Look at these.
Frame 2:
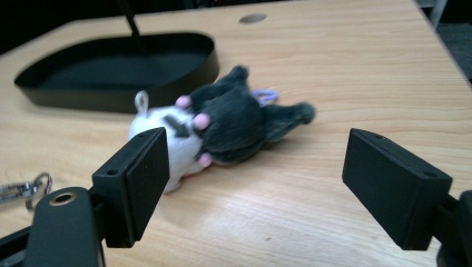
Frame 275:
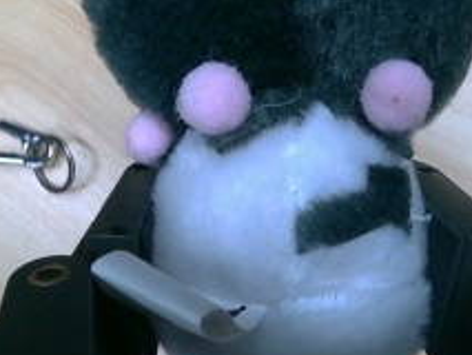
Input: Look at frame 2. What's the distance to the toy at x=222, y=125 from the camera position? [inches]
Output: Roughly 6.5 inches from the viewpoint.
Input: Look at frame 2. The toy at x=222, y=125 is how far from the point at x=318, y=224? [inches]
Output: Close to 3.4 inches.
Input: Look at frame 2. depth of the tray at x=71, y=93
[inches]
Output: It's about 10.8 inches away.
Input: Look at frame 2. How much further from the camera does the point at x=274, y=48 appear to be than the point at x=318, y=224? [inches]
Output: Looks like 7.4 inches.
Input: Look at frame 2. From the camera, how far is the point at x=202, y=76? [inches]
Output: 10.5 inches.
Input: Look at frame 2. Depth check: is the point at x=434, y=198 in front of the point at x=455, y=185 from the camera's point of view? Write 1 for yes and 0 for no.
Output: 1
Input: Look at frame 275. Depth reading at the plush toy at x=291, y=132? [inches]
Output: Around 2.9 inches.
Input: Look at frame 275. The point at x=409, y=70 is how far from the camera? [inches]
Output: That's 2.8 inches.
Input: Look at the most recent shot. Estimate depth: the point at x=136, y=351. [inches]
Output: Estimated at 3.1 inches.
